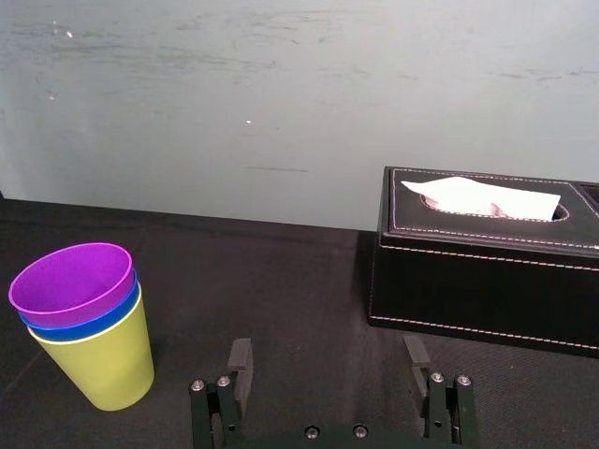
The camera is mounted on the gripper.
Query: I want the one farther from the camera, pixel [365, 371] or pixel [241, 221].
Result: Pixel [241, 221]
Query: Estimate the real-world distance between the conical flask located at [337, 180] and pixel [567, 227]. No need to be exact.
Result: Not found
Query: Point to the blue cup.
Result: [83, 325]
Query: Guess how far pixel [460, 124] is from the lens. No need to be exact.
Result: 60 cm
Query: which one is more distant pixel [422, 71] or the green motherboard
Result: Not in frame
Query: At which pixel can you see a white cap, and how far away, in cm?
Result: No white cap in view
